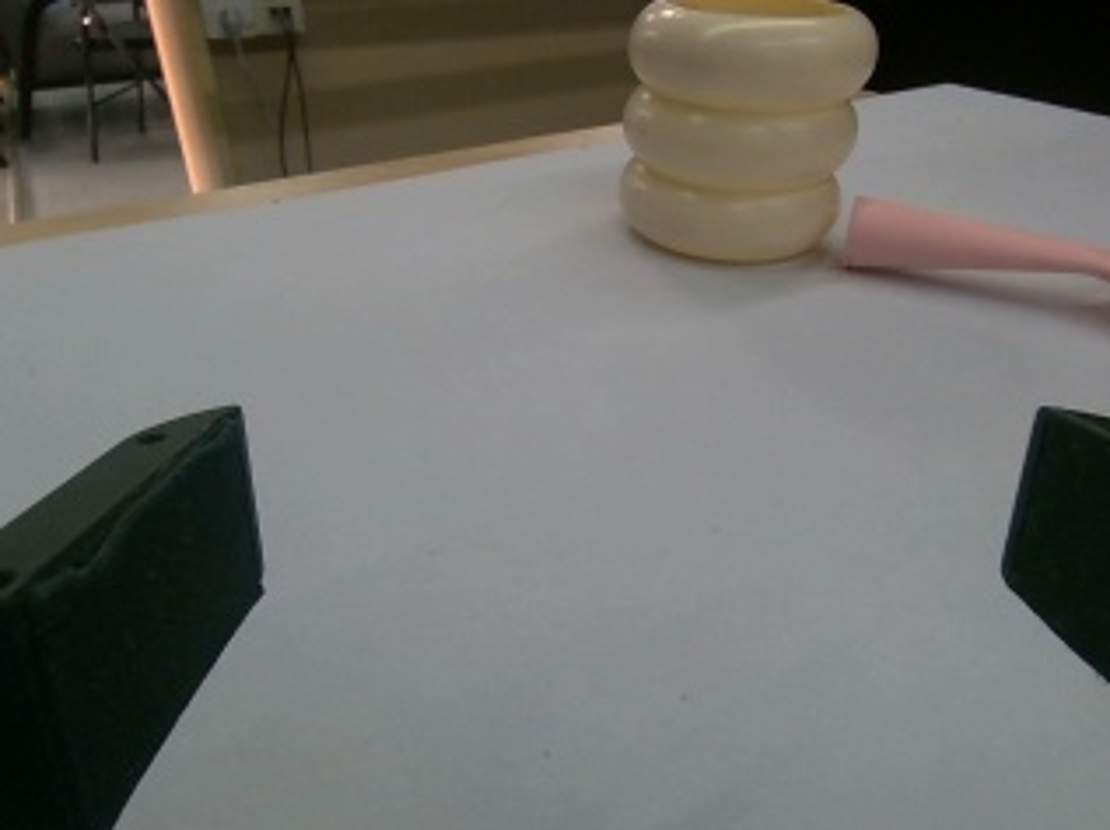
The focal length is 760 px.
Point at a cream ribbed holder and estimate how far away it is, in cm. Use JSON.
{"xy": [754, 68], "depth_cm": 29.1}
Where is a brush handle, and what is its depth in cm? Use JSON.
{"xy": [901, 236], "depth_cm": 32.1}
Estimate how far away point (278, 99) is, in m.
1.413
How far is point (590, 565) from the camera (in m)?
0.191
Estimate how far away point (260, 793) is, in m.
0.142
